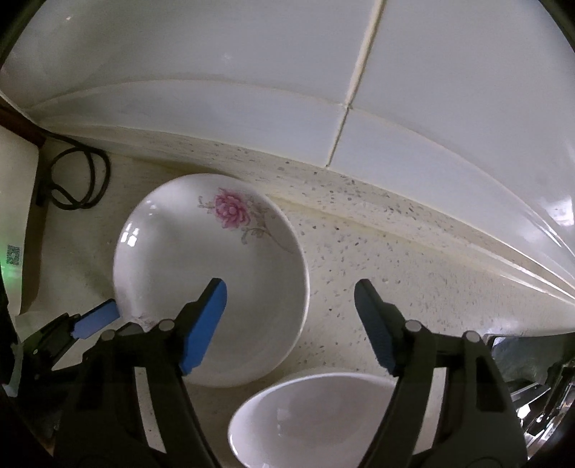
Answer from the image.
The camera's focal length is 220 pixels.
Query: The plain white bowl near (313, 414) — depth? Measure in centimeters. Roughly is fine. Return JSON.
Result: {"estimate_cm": 11}
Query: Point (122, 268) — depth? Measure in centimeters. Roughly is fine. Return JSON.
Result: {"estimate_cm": 12}
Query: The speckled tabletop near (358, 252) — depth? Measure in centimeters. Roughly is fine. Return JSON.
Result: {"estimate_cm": 13}
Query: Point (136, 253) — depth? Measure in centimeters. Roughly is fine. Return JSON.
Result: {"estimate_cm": 13}
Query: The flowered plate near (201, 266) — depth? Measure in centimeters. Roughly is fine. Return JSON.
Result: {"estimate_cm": 13}
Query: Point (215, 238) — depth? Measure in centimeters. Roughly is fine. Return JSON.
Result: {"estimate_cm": 13}
